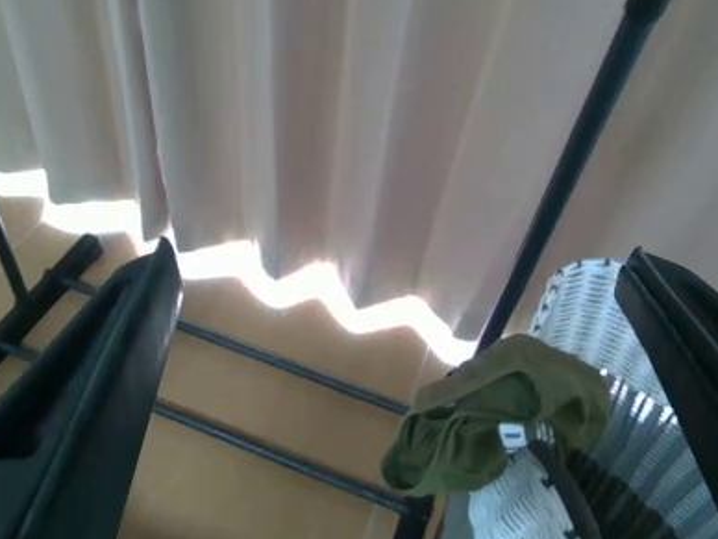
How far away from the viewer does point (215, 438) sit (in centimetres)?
85.6

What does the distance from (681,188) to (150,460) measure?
82.1 centimetres

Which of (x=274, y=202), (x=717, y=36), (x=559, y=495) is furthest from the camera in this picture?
(x=274, y=202)

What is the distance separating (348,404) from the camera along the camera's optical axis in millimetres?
914

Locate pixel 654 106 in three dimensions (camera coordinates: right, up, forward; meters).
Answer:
(0.368, 0.202, 0.758)

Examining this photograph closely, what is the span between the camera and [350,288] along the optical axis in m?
1.04

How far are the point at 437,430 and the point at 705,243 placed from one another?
23.73 inches

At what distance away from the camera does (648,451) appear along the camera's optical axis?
0.71 meters

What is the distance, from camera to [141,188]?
1.02 metres

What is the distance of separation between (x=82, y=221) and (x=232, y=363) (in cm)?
39.7

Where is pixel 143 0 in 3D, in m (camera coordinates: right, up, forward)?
(-0.269, 0.334, 0.765)

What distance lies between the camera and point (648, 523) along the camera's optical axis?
2.467ft

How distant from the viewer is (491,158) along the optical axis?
0.84 meters

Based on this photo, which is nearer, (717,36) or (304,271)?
(717,36)

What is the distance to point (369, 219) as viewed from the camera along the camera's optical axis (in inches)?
38.16

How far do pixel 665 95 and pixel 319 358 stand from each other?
1.977 feet

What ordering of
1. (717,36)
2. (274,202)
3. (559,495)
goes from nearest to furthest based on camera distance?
(559,495) < (717,36) < (274,202)

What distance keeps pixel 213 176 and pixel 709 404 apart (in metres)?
0.93

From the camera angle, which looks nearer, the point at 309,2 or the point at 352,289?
the point at 309,2

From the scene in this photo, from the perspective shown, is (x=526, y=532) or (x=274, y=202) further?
(x=274, y=202)

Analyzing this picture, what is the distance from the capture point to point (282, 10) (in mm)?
736

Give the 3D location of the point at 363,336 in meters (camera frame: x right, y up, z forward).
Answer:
(0.008, -0.111, 0.997)

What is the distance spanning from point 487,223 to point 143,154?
0.56 meters
